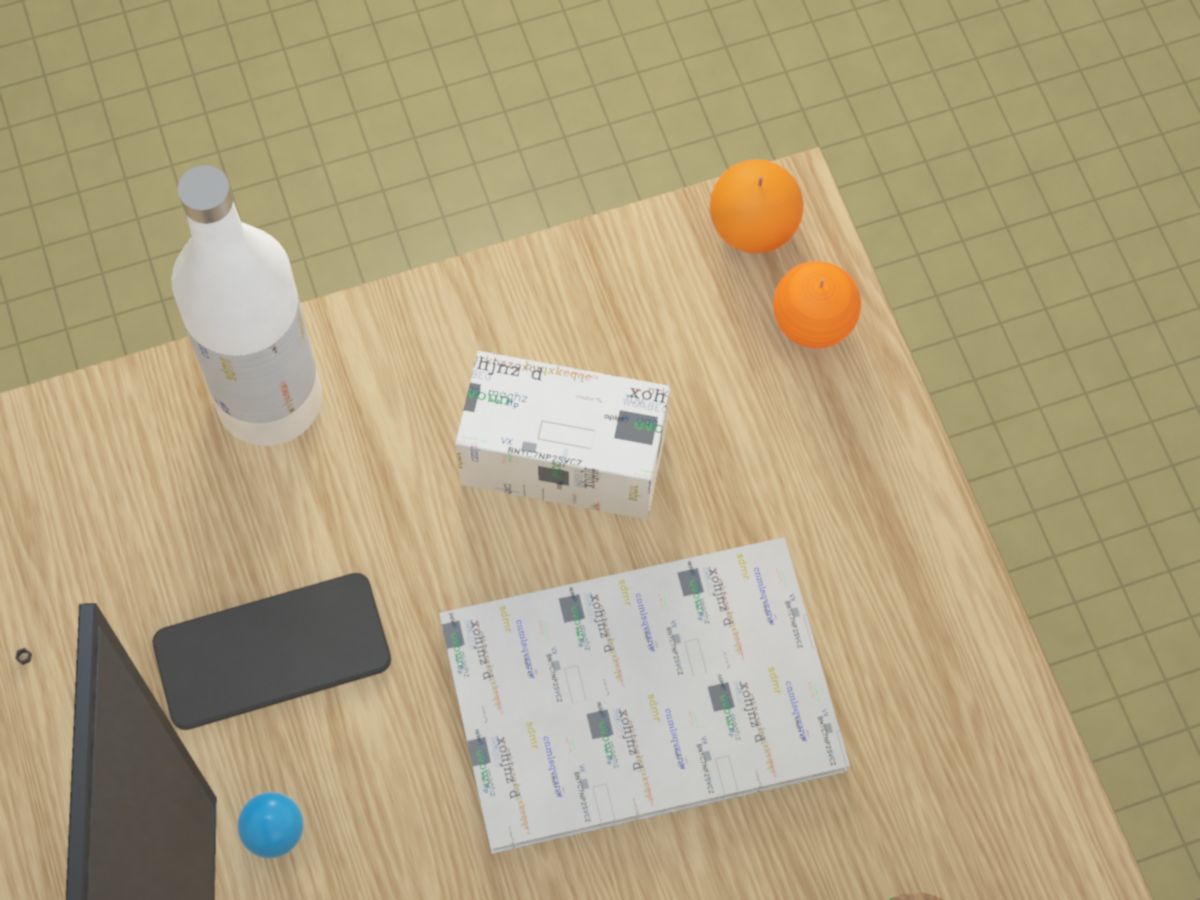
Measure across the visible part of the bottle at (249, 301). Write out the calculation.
Actual span ~ 7.4 cm
Edges: (183, 319), (296, 289)
Apparent span = sqrt((296 - 183)**2 + (319 - 289)**2) = 117 px
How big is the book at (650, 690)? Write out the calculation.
Actual span ~ 24.4 cm
Edges: (465, 733), (817, 652)
Apparent span = sqrt((817 - 465)**2 + (733 - 652)**2) = 361 px
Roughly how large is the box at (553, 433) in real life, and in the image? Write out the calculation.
Actual span ~ 13.6 cm
Edges: (462, 416), (660, 453)
Apparent span = sqrt((660 - 462)**2 + (453 - 416)**2) = 201 px
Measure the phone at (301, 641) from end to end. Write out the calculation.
Actual span ~ 15.2 cm
Edges: (162, 682), (380, 619)
Apparent span = sqrt((380 - 162)**2 + (682 - 619)**2) = 227 px
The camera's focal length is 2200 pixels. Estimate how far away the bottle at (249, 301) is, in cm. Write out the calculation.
Depth = focal length * actual span / apparent span = 2200 * 7.4 / 117 = 139.1 cm
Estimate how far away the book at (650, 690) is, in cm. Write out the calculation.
Depth = focal length * actual span / apparent span = 2200 * 24.4 / 361 = 148.7 cm
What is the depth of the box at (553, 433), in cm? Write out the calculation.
Depth = focal length * actual span / apparent span = 2200 * 13.6 / 201 = 148.9 cm
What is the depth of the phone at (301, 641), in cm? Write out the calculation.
Depth = focal length * actual span / apparent span = 2200 * 15.2 / 227 = 147.3 cm
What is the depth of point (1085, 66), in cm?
255.2
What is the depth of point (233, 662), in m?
1.490
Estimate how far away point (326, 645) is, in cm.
149.5
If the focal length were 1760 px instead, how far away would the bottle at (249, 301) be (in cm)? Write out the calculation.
Depth = focal length * actual span / apparent span = 1760 * 7.4 / 117 = 111.3 cm
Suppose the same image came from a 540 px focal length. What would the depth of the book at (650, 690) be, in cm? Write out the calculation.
Depth = focal length * actual span / apparent span = 540 * 24.4 / 361 = 36.5 cm
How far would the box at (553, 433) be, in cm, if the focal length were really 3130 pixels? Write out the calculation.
Depth = focal length * actual span / apparent span = 3130 * 13.6 / 201 = 211.8 cm
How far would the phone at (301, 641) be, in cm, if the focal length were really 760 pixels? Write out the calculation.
Depth = focal length * actual span / apparent span = 760 * 15.2 / 227 = 50.9 cm
